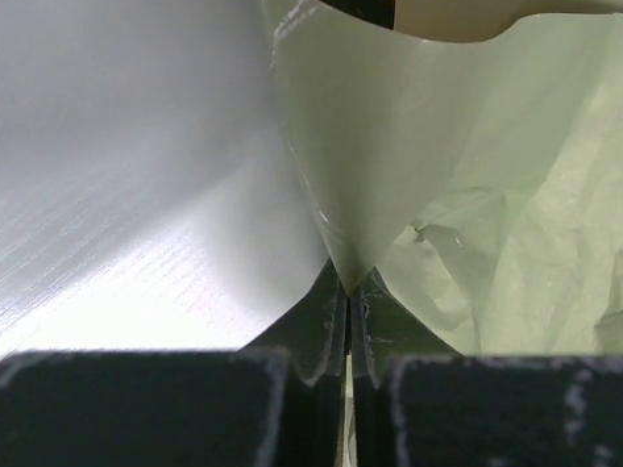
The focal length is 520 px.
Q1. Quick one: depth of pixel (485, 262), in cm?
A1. 20.4 centimeters.

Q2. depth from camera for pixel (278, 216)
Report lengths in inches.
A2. 7.5 inches.

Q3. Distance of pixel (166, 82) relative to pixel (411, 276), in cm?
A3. 10.8 centimeters.

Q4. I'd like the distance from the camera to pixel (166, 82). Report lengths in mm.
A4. 158 millimeters.

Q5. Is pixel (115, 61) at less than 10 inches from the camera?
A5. Yep.

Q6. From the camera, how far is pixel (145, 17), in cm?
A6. 15.0 centimeters.

